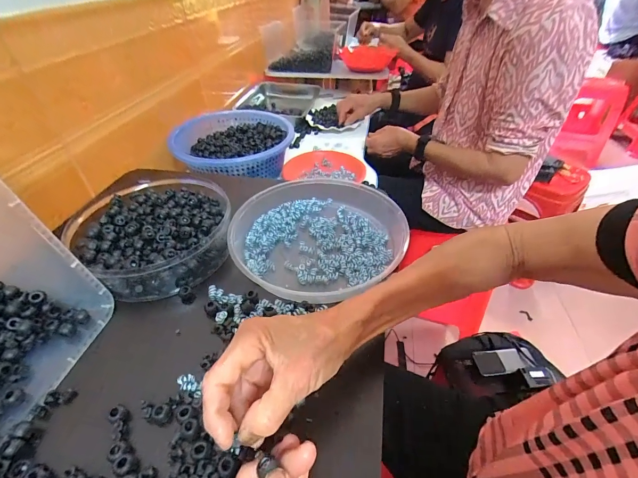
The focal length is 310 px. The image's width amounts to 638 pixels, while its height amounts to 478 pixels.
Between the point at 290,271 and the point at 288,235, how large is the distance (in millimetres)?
66

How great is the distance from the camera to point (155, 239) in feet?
1.31

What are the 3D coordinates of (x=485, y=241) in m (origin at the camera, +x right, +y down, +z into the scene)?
(0.168, 0.003, 0.316)

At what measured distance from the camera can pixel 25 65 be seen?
41.7cm

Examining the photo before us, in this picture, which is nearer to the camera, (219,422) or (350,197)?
(219,422)

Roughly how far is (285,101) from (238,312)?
43.69 inches

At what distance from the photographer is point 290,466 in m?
0.21

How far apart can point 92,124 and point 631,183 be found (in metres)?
1.95

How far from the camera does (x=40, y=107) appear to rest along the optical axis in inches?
17.56

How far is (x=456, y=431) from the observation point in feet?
1.48

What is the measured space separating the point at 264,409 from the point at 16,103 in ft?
1.69

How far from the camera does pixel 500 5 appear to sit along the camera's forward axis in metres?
0.55

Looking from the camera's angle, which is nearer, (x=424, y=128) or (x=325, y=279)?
(x=325, y=279)

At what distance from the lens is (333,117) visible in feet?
3.35

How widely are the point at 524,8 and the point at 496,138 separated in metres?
0.21

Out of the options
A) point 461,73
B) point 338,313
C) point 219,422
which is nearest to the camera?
point 219,422

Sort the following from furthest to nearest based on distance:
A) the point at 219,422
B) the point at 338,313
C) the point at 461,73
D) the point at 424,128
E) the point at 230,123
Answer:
the point at 424,128
the point at 230,123
the point at 461,73
the point at 338,313
the point at 219,422

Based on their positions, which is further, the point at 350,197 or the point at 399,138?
the point at 399,138

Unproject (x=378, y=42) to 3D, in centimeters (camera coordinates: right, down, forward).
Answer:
(26.3, -86.4, 137.8)

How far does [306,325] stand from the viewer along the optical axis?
0.24m

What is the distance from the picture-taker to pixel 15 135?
420 millimetres

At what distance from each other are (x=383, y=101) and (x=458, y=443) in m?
0.88

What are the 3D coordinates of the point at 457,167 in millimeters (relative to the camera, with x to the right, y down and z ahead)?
(332, -171, 753)
